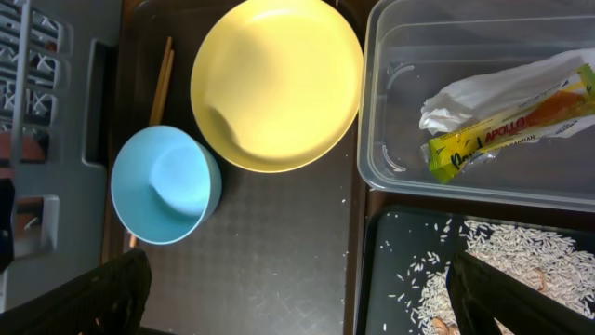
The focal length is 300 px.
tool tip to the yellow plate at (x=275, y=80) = 264 mm
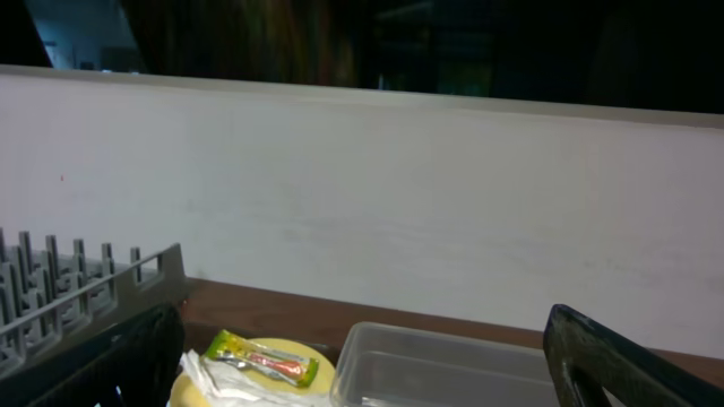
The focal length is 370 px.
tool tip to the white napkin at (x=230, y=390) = 383 mm
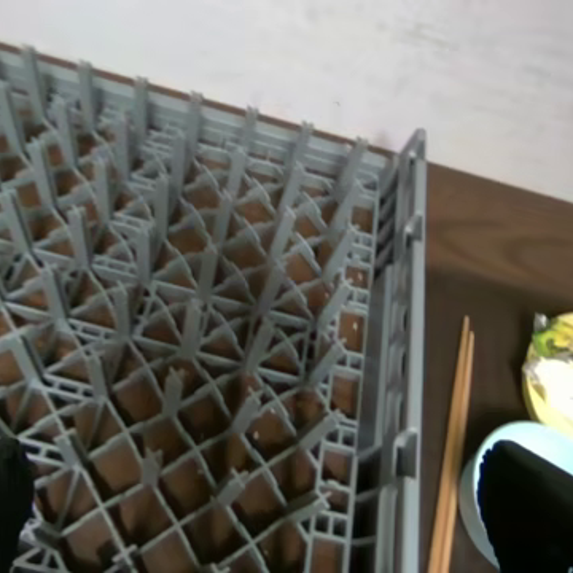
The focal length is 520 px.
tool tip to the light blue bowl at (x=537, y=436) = 398 mm
